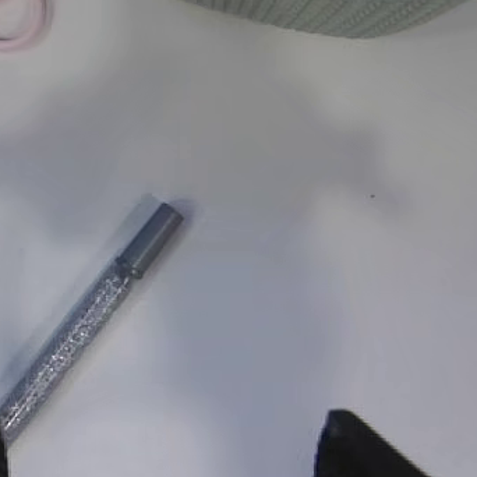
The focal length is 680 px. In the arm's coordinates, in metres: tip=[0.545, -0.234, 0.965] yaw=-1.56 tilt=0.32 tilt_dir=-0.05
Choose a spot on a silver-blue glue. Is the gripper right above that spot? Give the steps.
Silver-blue glue: pixel (87, 317)
Spot straight below the gripper: (143, 307)
Error right in the picture ≈ -0.024 m
Error up in the picture ≈ -0.003 m
Picture right, in the arm's axes = (cos(yaw), sin(yaw)) = (cos(-1.56), sin(-1.56)) = (0.011, -1.000)
Picture up, in the arm's axes = (-sin(yaw), cos(yaw)) = (1.000, 0.011)
Move = error right * picture right + error up * picture up = -0.024 * (0.011, -1.000) + (-0.003) * (1.000, 0.011) = (-0.003, 0.024) m
New position = tip + move = (0.545, -0.234) + (-0.003, 0.024) = (0.542, -0.210) m
Distance to move = sqrt((-0.003)^2 + 0.024^2) = 0.024 m
Lined up (within 0.02 m)? 0.024 >= 0.02, so no
